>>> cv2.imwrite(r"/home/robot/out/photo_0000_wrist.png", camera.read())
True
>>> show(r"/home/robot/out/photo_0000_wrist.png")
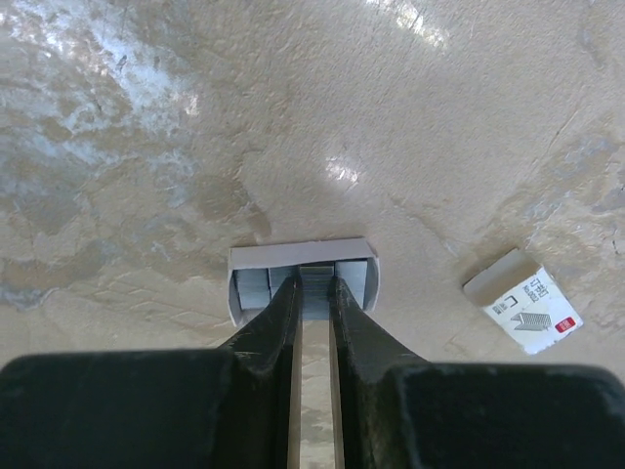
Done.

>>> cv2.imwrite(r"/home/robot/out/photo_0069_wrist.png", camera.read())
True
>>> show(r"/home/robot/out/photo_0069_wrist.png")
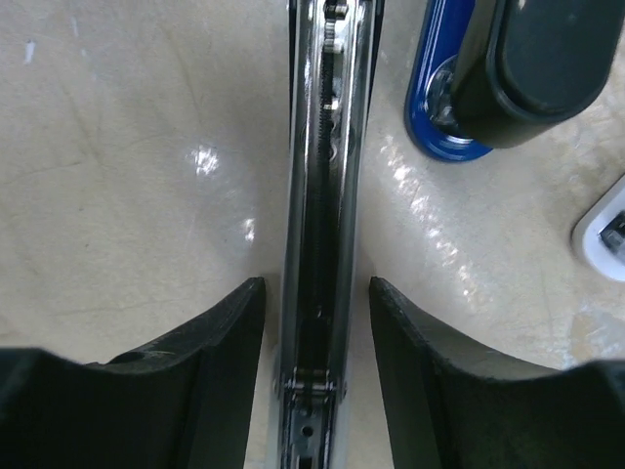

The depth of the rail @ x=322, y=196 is 12 cm.
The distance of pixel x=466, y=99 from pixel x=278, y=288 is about 10 cm.
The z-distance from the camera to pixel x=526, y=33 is 8 cm.
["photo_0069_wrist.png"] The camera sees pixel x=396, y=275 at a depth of 15 cm.
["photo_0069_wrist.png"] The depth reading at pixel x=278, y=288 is 15 cm.
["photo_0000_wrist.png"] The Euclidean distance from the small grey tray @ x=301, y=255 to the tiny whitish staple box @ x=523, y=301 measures 10 cm.
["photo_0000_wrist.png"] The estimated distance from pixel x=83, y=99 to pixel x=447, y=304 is 17 cm.
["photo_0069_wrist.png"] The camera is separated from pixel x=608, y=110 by 14 cm.
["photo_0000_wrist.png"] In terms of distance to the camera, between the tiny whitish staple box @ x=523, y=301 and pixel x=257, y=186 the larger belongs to the tiny whitish staple box @ x=523, y=301.
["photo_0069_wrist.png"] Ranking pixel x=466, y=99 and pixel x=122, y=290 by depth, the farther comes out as pixel x=122, y=290.
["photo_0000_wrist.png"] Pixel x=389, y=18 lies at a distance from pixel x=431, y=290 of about 11 cm.
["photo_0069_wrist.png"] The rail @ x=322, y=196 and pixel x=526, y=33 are 7 cm apart.
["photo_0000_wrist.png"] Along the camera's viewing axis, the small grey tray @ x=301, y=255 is 15 cm out.
